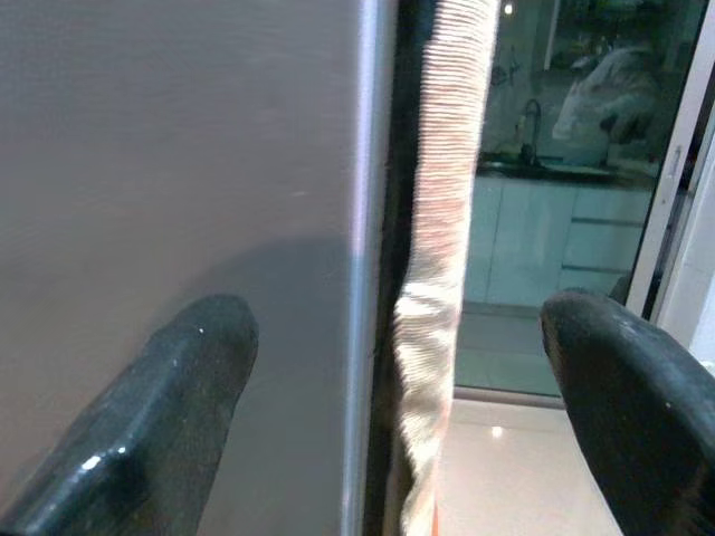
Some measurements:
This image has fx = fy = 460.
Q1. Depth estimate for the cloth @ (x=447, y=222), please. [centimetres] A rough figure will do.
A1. Approximately 17 centimetres.

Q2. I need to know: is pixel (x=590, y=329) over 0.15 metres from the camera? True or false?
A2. False.

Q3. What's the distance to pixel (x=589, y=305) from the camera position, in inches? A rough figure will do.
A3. Approximately 3 inches.

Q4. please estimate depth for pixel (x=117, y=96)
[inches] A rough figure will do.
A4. Approximately 6 inches.

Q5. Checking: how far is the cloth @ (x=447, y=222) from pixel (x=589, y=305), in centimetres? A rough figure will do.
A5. Approximately 9 centimetres.

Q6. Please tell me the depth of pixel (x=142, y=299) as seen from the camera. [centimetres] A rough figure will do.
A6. Approximately 19 centimetres.

